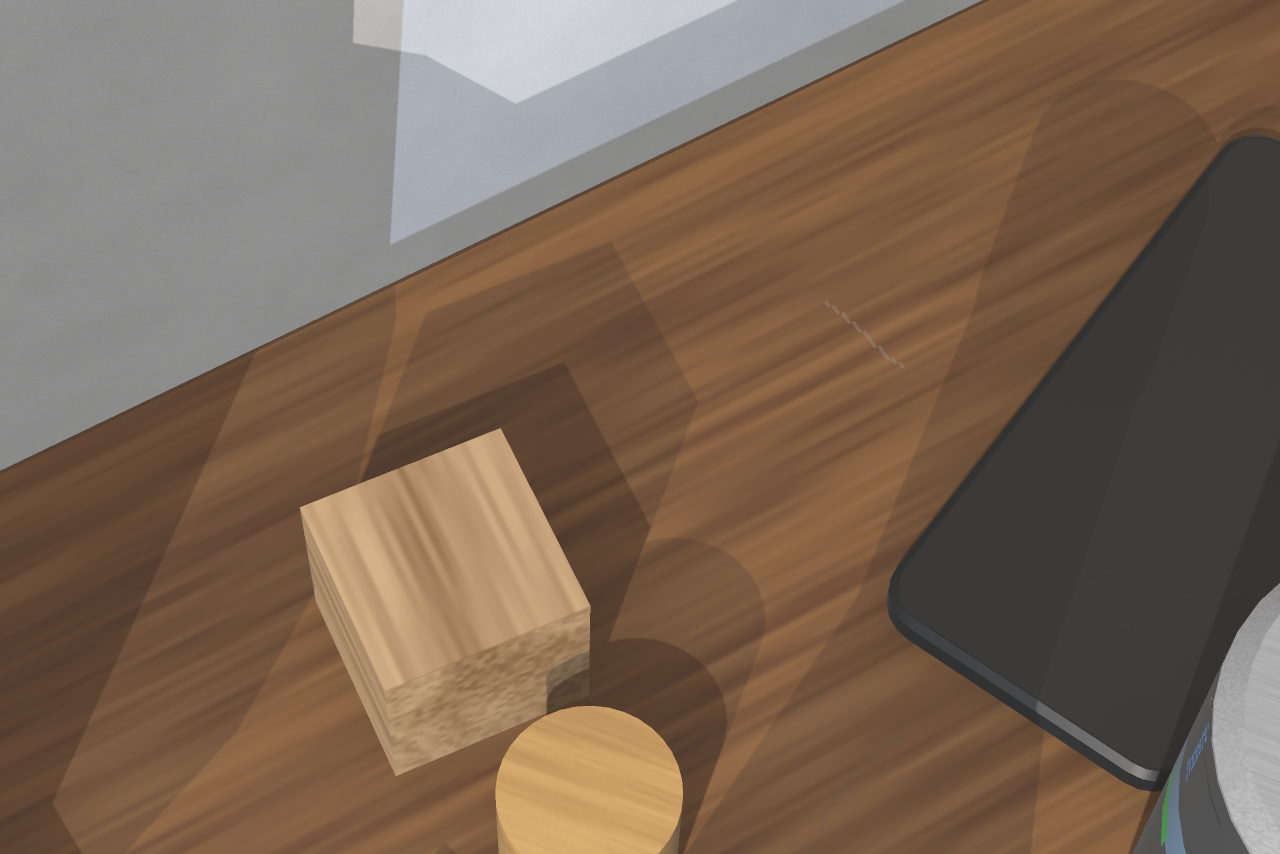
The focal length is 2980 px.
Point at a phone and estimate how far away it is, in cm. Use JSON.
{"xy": [1127, 495], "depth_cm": 58.8}
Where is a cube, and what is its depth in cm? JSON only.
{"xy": [449, 600], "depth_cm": 53.8}
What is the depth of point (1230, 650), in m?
0.464
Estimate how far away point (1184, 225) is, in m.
0.619
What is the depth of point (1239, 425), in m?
0.596
